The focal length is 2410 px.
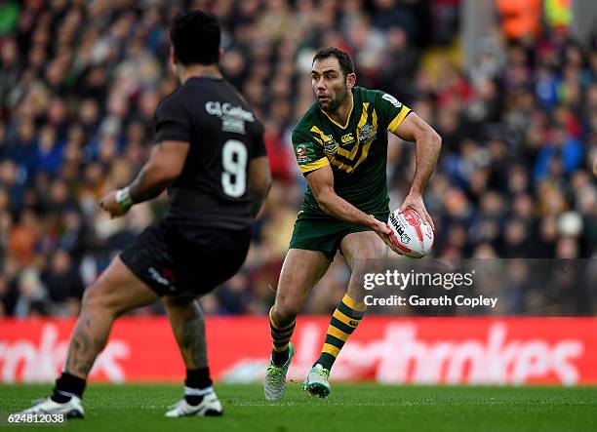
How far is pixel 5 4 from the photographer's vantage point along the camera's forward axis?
1898 inches

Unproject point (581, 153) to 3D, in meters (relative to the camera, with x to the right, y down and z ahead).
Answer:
(3.76, -0.83, 31.91)

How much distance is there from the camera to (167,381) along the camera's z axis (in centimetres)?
3092

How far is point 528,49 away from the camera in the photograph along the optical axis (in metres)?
35.3

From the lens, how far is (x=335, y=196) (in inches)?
731

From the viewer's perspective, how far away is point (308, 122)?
1906 cm

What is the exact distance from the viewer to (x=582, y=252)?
2992 cm

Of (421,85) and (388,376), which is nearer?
(388,376)

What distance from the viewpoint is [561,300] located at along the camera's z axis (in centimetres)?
2742

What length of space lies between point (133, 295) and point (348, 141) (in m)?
5.22

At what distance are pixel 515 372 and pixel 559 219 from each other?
272cm

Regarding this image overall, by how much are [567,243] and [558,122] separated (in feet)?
11.2

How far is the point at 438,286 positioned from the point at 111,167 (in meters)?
16.2

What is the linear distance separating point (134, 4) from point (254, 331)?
15.1m

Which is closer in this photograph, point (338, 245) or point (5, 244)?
point (338, 245)

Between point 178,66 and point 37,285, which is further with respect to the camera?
point 37,285

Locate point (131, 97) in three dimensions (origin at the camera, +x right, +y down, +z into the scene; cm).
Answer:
(-281, -200, 4041)

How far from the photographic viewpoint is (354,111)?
19.1 metres

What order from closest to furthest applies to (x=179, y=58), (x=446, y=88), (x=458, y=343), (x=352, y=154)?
(x=179, y=58) → (x=352, y=154) → (x=458, y=343) → (x=446, y=88)

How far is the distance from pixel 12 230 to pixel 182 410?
79.1ft

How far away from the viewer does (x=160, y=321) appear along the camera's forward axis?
3183 centimetres

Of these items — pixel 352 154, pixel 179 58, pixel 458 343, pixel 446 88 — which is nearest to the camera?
pixel 179 58

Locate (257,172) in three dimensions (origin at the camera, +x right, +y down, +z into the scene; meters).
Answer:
(-0.26, -0.27, 15.03)
